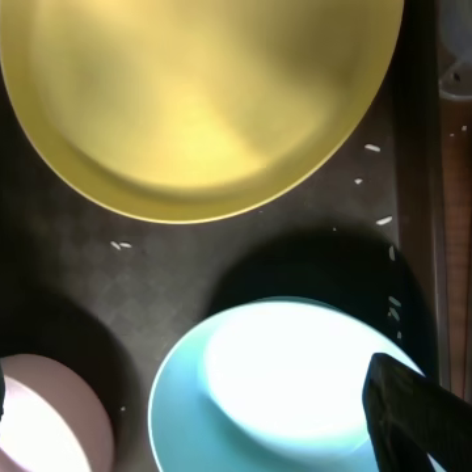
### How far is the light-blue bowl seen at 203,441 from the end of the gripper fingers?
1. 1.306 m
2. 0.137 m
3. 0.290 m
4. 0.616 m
2. 0.137 m

